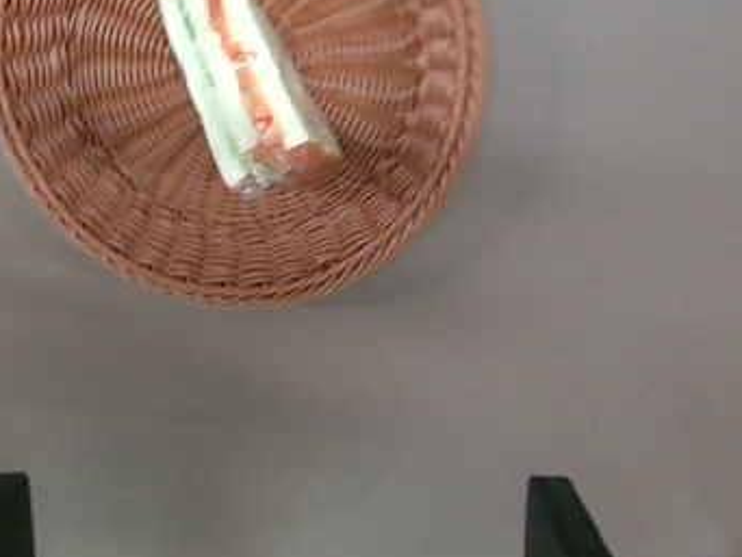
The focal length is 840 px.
Prompt: If a right-to-left scan line sweeps across the photo, does it pass the gripper after or before the sandwich?
a. before
b. after
Response: a

Prompt: For someone looking through this camera's viewfinder, is the sandwich on their right or left?
a. left
b. right
Response: a

